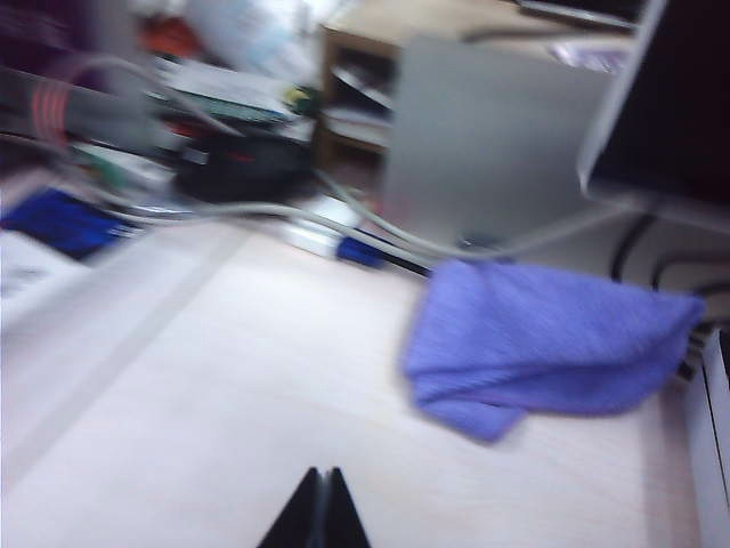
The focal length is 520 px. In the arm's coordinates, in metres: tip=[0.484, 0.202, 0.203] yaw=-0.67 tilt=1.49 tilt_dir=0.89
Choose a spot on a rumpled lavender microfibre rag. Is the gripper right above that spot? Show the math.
Rumpled lavender microfibre rag: at (548, 344)
Spot straight below the gripper: below the image
Gap right in the image: about 0.115 m
Gap up in the image: about 0.160 m
Image right, in the arm's axes = (cos(yaw), sin(yaw)) = (cos(-0.67), sin(-0.67)) = (0.784, -0.621)
Image up, in the arm's axes = (-sin(yaw), cos(yaw)) = (0.621, 0.784)
Move = gap right * image right + gap up * image up = 0.115 * (0.784, -0.621) + 0.160 * (0.621, 0.784) = (0.190, 0.054) m
Goal = tip + move = (0.484, 0.202) + (0.190, 0.054) = (0.674, 0.256) m
Distance to move = sqrt(0.190^2 + 0.054^2) = 0.198 m
Lined up (within 0.02 m)? 0.198 >= 0.02, so no
